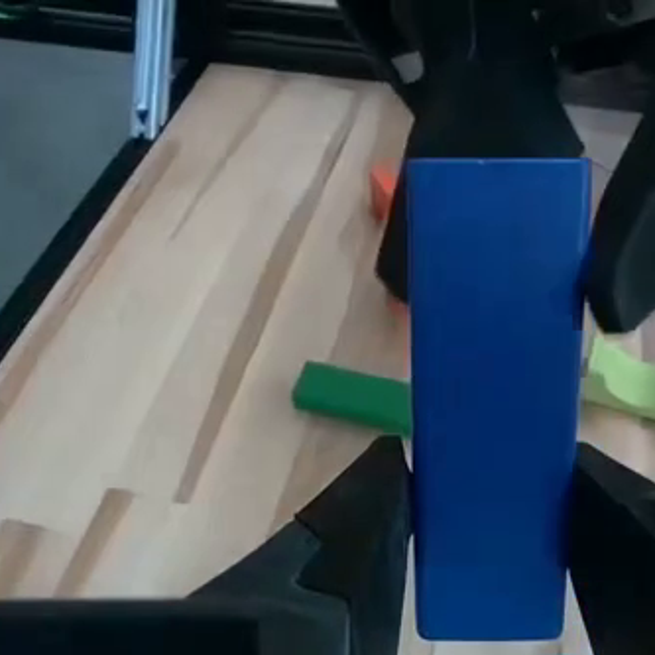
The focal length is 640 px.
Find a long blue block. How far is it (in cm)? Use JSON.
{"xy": [496, 209], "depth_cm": 8.5}
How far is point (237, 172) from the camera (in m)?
0.461
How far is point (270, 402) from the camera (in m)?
0.350
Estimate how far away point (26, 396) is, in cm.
35.1
